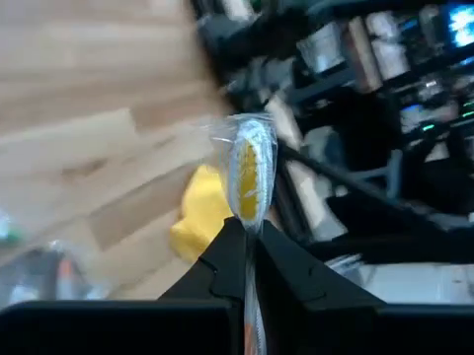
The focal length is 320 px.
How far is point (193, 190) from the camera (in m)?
0.408
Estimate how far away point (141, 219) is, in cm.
35.6
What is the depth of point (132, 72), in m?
0.391
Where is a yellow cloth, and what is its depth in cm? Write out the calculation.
Pixel: (205, 208)
Edges: (181, 256), (221, 178)
Apparent size = sqrt((221 - 181)**2 + (256 - 178)**2) = 88 px
True size ~ 11.7 cm
Depth = focal length * true size / apparent size = 320 * 11.7 / 88 = 42.5 cm
